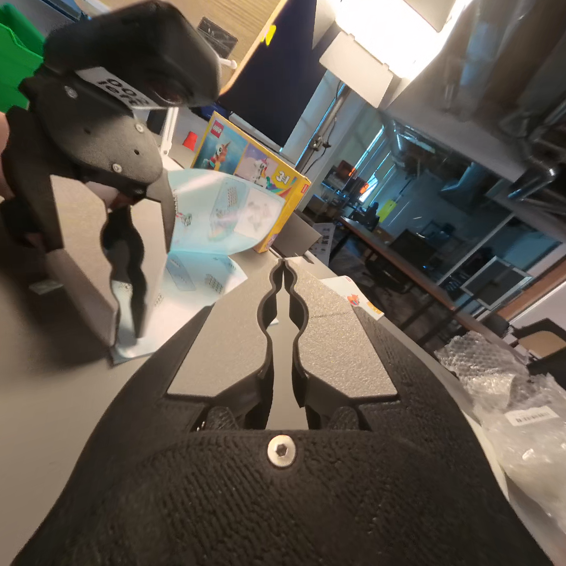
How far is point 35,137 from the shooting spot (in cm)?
12.8

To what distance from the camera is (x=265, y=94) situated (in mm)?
1690

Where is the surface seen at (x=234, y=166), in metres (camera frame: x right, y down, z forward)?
(-0.081, -0.191, 0.398)

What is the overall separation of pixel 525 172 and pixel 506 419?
5327mm

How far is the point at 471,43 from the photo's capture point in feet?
8.132

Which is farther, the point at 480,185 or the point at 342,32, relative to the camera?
the point at 480,185

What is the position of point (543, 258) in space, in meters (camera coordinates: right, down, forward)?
(5.018, -0.487, 4.658)

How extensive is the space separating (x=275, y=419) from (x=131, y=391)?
0.487 feet

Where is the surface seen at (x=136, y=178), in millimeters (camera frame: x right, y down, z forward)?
(-103, -73, 169)

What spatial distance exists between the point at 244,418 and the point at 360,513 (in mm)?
150

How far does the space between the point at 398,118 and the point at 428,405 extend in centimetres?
563.9

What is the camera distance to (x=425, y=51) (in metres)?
0.389

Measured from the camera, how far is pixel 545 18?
210.6 cm

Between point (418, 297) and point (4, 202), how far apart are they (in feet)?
15.185

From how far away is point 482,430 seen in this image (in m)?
0.364

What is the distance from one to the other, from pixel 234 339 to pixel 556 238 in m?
6.721

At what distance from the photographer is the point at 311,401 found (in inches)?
2.89

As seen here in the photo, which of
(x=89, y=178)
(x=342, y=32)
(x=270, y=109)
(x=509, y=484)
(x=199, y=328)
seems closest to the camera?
(x=199, y=328)

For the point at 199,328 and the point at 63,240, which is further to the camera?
the point at 63,240

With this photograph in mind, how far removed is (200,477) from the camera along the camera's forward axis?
4.7 centimetres

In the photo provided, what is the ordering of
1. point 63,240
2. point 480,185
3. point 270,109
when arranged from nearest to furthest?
point 63,240 → point 270,109 → point 480,185

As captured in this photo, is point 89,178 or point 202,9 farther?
point 202,9

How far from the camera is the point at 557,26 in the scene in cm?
211.1
